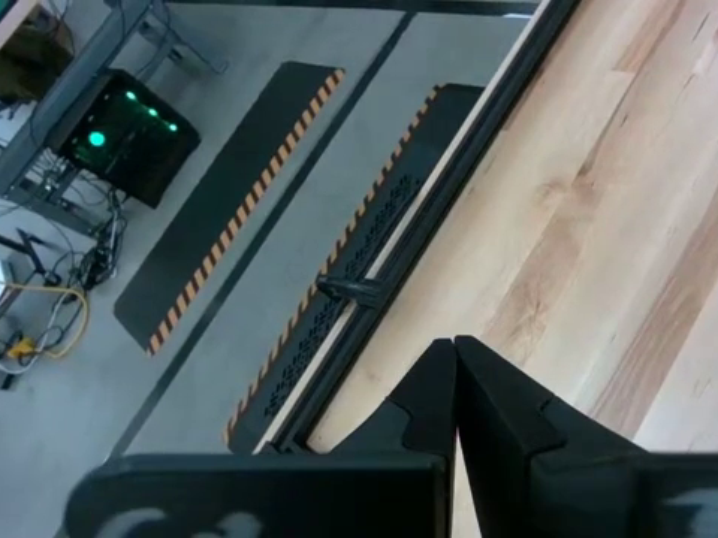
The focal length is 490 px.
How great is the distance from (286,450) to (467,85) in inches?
63.09

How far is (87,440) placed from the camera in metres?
2.105

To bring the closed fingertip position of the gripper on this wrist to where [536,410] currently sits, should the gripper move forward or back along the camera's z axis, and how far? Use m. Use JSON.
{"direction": "back", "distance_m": 0.041}

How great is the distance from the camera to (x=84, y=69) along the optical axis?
8.133ft

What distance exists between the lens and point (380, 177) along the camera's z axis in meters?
1.767

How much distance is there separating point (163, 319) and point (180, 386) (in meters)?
0.352

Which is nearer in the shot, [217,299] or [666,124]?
[666,124]

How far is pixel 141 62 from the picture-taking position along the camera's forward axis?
3042mm

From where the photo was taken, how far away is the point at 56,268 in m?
2.829

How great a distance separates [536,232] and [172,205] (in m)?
2.381

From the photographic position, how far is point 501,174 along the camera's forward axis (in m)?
0.445

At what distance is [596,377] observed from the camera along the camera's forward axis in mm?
326

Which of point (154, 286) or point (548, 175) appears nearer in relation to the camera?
point (548, 175)

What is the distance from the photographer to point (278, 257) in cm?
191.2

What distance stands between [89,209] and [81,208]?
0.208ft

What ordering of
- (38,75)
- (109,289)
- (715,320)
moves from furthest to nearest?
1. (38,75)
2. (109,289)
3. (715,320)

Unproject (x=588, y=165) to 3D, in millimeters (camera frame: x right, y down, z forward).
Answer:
(198, -90, 399)

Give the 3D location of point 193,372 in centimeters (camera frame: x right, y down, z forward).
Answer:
(-62.4, 39.8, 191.5)

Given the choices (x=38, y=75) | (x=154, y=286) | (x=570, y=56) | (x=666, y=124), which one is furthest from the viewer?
(x=38, y=75)

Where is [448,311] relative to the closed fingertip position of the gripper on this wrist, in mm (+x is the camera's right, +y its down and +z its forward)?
(57, 17, 307)

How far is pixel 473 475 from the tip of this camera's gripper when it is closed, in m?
0.029

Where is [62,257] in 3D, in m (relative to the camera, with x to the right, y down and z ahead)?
(-1.635, -0.062, 2.847)

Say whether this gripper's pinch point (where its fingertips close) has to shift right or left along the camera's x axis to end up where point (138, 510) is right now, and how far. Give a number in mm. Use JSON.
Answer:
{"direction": "left", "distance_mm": 38}

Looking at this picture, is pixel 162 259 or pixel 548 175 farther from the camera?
pixel 162 259

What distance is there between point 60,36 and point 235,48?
3.816 feet

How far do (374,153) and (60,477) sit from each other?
184.2cm

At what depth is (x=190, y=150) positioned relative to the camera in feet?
8.631
